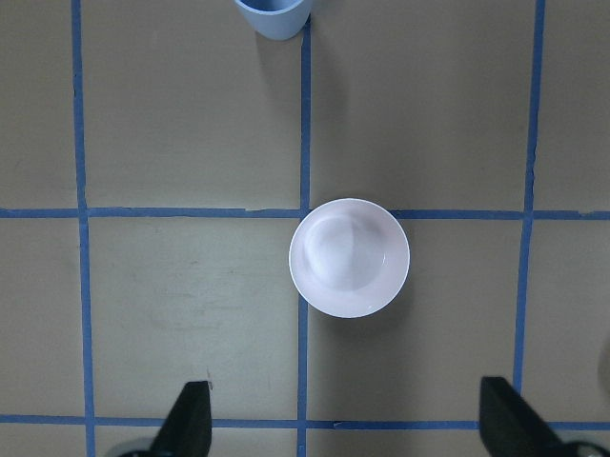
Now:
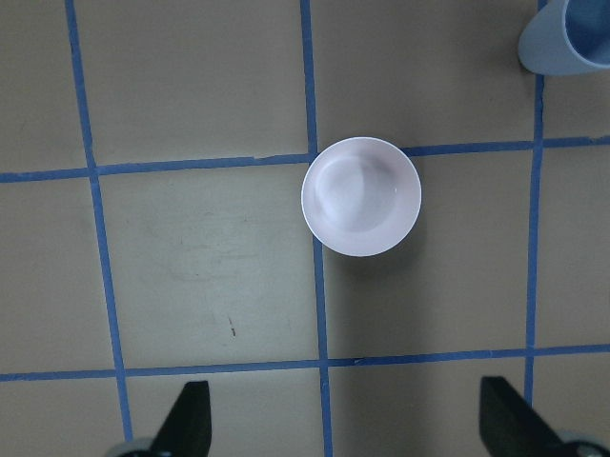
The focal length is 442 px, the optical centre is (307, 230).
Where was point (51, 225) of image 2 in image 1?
[35, 263]
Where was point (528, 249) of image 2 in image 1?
[516, 320]
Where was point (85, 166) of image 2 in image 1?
[76, 206]
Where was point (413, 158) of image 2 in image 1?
[404, 221]
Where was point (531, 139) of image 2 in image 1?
[521, 210]
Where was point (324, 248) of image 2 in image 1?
[309, 305]
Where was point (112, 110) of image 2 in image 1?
[109, 154]
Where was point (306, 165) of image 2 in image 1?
[297, 220]
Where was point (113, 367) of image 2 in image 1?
[83, 414]
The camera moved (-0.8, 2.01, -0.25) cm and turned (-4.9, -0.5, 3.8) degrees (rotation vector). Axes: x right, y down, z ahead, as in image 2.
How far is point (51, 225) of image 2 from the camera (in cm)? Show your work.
In image 1: (35, 263)
Lens distortion: small
With the camera's turn undone = (35, 263) rotated by (4.9, 0.5, -3.8) degrees = (43, 243)
Parallax in y = 243 - 225 = 18 px
Pixels from centre = 243 - 230 = 13 px
Depth = (focal length · move down - pixels from centre · move ahead) / parallax = (442 · 2.01 - 13 · (-0.25)) / 18 = (888.42 - (-3.25)) / 18 = 891.67 / 18 = 49.5 cm
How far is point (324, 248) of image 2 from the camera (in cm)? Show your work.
In image 1: (309, 305)
Lens distortion: small
With the camera's turn undone = (309, 305) rotated by (4.9, 0.5, -3.8) degrees = (316, 266)
Parallax in y = 266 - 248 = 18 px
Pixels from centre = 266 - 230 = 36 px
Depth = (focal length · move down - pixels from centre · move ahead) / parallax = (442 · 2.01 - 36 · (-0.25)) / 18 = (888.42 - (-9)) / 18 = 897.42 / 18 = 49.9 cm
